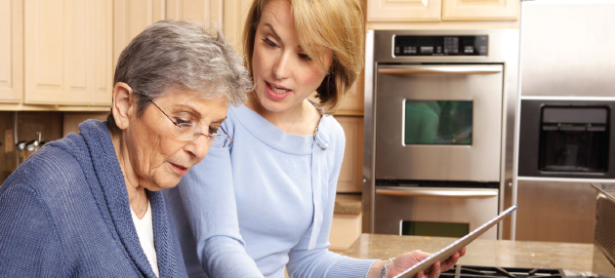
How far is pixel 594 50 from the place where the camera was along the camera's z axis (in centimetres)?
276

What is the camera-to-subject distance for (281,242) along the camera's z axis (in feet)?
3.88

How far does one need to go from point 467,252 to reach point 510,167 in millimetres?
1304

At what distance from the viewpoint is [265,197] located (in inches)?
44.1

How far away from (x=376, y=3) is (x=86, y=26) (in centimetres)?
149

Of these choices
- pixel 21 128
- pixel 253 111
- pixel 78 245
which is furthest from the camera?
pixel 21 128

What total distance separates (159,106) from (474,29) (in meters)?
2.30

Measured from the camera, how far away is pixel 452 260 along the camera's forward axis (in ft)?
3.44

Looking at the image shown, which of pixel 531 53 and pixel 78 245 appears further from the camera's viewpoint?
pixel 531 53

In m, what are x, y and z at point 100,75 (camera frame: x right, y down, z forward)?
(-1.12, -0.34, 3.07)

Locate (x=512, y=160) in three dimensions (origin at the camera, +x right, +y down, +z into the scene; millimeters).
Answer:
(1012, 106, 2832)

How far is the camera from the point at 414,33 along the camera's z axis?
2.88 m

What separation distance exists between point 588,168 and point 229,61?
243cm

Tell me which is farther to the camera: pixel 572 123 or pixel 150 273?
pixel 572 123

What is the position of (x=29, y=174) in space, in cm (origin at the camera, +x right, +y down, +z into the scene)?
(-36, 5, 74)

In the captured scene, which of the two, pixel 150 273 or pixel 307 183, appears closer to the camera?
pixel 150 273

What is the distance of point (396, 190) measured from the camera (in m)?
2.90

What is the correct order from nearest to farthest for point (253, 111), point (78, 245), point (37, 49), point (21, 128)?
point (78, 245) → point (253, 111) → point (37, 49) → point (21, 128)

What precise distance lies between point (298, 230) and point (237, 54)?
41 cm

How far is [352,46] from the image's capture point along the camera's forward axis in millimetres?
1129

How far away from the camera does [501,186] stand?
285cm

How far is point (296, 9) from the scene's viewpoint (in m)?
1.03

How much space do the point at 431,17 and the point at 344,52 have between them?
1.92 metres
